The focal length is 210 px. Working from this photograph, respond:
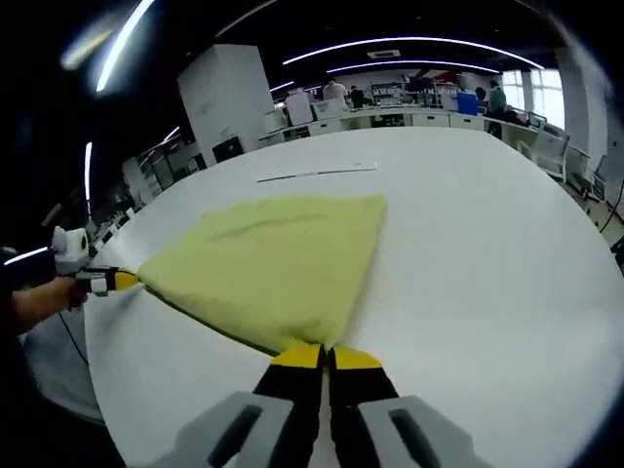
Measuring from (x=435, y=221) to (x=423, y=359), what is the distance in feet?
0.498

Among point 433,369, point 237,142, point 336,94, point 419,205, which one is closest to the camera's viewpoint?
point 433,369

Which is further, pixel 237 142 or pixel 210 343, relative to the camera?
pixel 237 142

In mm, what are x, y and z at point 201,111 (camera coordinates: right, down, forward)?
(-1684, -1917, 2024)

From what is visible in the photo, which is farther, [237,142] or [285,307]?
[237,142]

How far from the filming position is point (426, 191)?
0.257 metres

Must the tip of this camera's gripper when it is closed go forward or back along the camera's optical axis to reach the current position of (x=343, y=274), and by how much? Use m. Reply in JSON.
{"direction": "forward", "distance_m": 0.031}

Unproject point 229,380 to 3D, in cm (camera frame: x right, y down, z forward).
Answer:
(-6.6, 9.5, 11.4)

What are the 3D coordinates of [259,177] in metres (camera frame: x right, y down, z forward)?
(-0.166, -0.189, 0.509)

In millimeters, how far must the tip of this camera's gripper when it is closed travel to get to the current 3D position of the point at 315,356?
36

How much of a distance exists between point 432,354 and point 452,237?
123 mm

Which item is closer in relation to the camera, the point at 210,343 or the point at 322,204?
the point at 210,343

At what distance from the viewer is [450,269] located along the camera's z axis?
14.8 centimetres

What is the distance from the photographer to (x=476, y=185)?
0.243 meters

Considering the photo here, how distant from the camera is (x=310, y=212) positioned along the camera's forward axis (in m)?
0.254

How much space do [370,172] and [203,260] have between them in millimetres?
314

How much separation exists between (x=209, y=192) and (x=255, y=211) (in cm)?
39.8

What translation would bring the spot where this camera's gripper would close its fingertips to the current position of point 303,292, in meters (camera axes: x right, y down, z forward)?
(-0.025, -0.023, 0.024)

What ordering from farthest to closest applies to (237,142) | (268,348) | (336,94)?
1. (336,94)
2. (237,142)
3. (268,348)

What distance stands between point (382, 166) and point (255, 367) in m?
0.387

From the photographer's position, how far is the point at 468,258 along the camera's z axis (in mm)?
149

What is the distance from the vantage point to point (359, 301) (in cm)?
14.7

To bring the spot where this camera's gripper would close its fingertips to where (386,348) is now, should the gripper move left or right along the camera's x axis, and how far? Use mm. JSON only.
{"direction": "right", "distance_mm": 30}

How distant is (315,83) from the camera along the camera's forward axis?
447.2 cm

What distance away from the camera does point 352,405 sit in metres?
0.058

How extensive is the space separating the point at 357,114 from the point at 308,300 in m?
2.388

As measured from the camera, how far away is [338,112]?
1893 millimetres
